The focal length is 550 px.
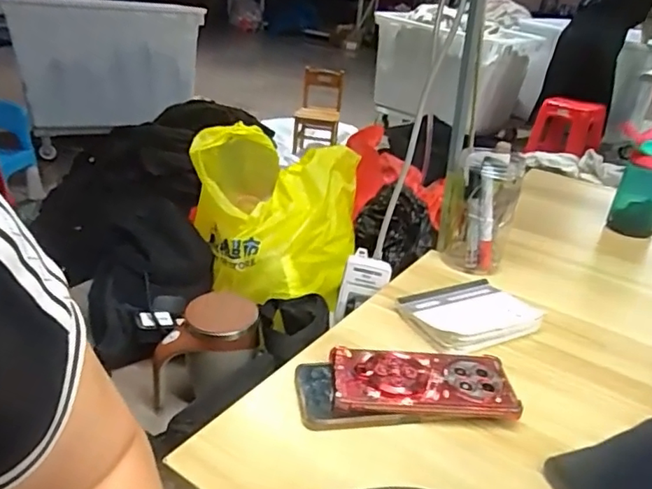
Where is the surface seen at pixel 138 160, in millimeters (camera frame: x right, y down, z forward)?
(-667, -300, 1957)

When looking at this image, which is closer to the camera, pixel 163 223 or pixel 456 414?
pixel 456 414

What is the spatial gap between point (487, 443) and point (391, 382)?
0.09m

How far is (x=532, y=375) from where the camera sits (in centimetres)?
55.7

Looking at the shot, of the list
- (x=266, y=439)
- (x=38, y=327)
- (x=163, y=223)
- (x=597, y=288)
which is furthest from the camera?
(x=163, y=223)

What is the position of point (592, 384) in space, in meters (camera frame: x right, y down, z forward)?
(0.267, 0.141, 0.551)

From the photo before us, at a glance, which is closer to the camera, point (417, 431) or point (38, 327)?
point (38, 327)

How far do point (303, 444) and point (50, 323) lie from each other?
26.4cm

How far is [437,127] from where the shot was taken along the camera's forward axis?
125.5 centimetres

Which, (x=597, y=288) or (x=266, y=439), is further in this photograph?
(x=597, y=288)

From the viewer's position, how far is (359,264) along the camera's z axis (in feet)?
2.28

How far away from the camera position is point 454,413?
48.2cm

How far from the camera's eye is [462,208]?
0.72m

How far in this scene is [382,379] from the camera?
0.49 metres

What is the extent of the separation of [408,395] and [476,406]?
2.44 inches

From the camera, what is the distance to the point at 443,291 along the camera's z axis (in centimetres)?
65.4

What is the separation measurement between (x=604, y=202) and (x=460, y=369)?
26.38 inches

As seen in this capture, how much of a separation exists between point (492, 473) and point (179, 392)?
1.431ft

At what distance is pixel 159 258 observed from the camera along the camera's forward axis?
0.81 m

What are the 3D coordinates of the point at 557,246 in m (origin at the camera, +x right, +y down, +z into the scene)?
(0.348, 0.003, 0.826)

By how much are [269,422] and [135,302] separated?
385 mm

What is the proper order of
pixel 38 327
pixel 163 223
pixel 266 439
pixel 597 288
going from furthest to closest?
1. pixel 163 223
2. pixel 597 288
3. pixel 266 439
4. pixel 38 327

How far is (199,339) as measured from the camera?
651 mm
